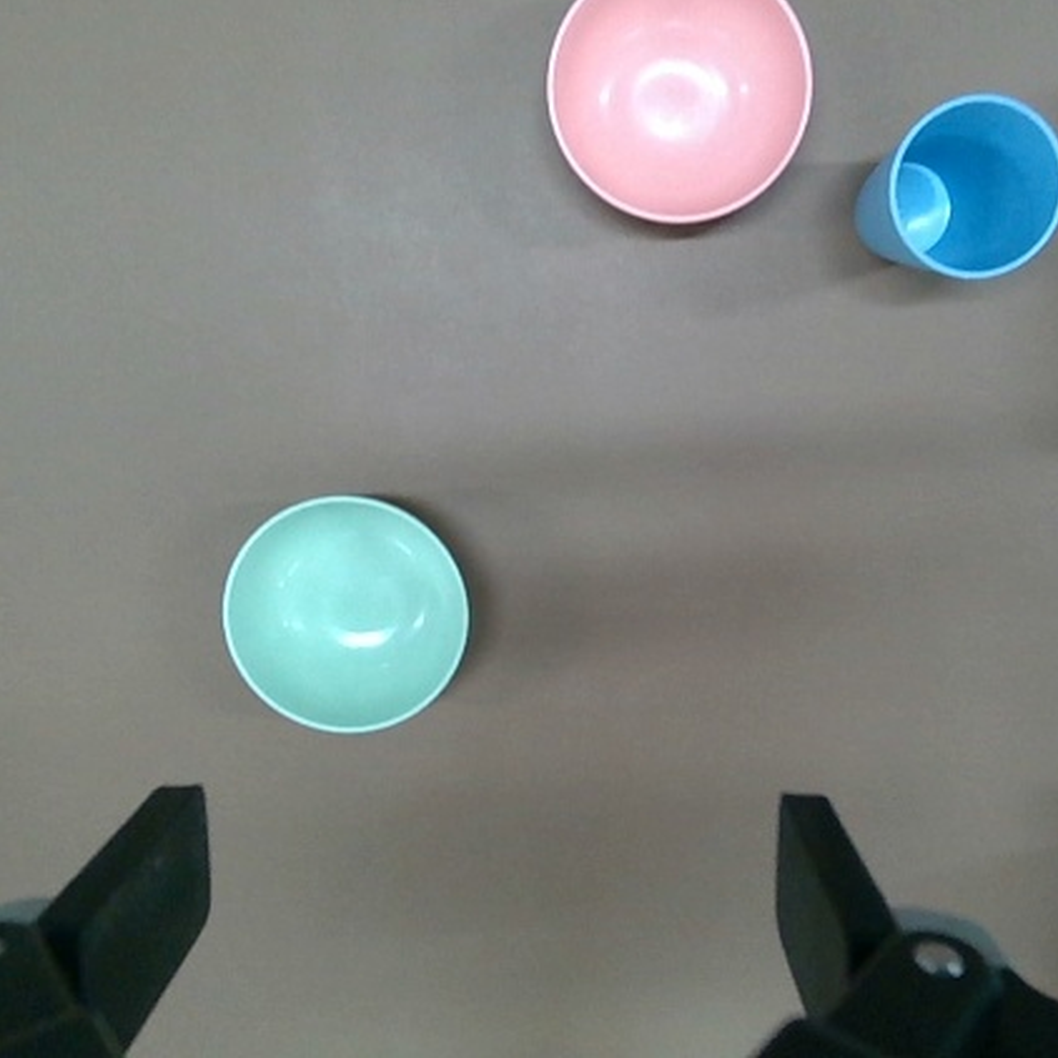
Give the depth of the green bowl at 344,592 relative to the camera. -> The depth is 57.8 centimetres.
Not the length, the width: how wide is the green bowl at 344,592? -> Roughly 13.6 centimetres.
